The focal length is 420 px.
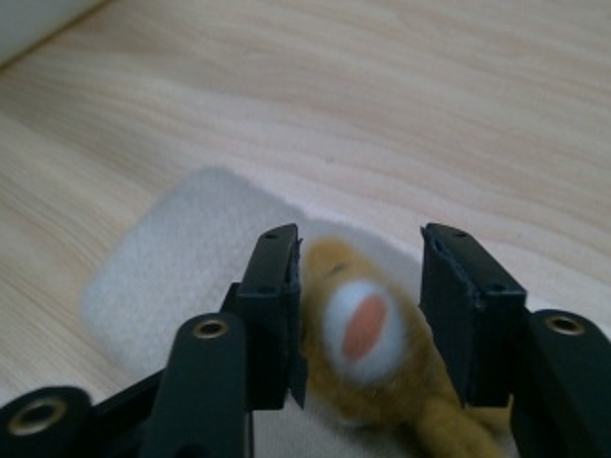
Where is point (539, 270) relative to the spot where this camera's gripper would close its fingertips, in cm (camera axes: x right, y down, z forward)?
(8.0, 0.8, 5.1)

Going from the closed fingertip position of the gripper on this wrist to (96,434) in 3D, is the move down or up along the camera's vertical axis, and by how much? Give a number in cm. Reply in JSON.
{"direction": "down", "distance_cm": 2.0}

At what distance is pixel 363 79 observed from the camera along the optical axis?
225 mm

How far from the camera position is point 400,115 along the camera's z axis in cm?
21.0

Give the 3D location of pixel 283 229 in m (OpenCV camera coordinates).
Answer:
(-0.005, 0.000, 0.099)

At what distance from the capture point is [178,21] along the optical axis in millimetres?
263

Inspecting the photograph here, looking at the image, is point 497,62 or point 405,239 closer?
point 405,239

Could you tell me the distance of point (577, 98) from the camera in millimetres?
209

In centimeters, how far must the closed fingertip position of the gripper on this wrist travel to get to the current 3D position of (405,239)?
6.8

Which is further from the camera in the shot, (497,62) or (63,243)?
(497,62)

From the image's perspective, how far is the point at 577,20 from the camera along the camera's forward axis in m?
0.24

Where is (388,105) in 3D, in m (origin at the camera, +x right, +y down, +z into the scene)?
(0.043, -0.064, 0.214)

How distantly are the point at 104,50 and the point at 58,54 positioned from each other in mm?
27

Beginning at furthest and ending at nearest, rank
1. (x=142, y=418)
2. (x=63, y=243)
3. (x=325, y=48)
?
(x=325, y=48)
(x=63, y=243)
(x=142, y=418)

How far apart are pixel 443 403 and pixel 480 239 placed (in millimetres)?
95

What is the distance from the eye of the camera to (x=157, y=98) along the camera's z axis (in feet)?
0.75

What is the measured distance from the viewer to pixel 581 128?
0.653 feet

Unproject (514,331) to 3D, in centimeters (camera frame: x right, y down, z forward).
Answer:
(3.6, 1.8, 7.0)

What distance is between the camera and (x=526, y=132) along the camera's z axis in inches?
7.86

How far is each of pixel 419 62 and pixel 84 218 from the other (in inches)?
7.48

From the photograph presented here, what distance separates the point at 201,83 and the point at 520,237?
0.18m

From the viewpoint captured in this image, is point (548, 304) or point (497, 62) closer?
point (548, 304)

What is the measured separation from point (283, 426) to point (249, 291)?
3.37 inches

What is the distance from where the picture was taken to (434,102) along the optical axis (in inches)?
8.41

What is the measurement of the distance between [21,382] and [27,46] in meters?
0.20

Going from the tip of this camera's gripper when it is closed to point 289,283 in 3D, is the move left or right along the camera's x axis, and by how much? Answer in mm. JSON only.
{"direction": "left", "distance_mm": 17}

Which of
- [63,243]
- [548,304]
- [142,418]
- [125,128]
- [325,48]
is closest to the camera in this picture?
[142,418]
